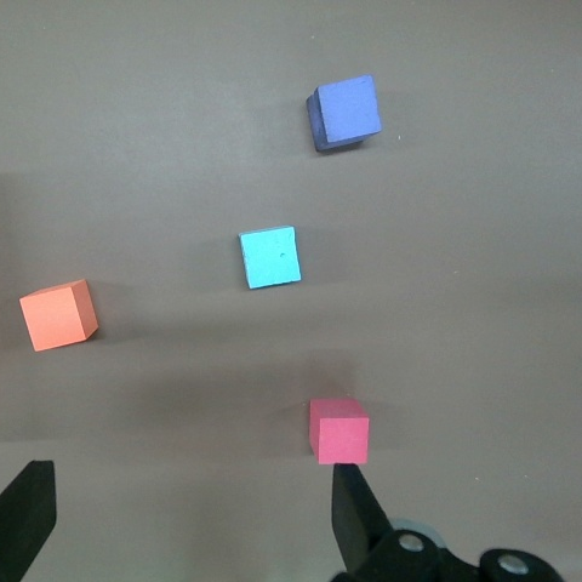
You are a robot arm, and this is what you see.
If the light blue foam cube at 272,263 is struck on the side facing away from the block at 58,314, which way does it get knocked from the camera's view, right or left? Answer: left
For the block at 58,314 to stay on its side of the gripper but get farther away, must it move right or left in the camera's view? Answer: left
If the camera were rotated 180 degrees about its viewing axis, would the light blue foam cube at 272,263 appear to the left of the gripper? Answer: yes
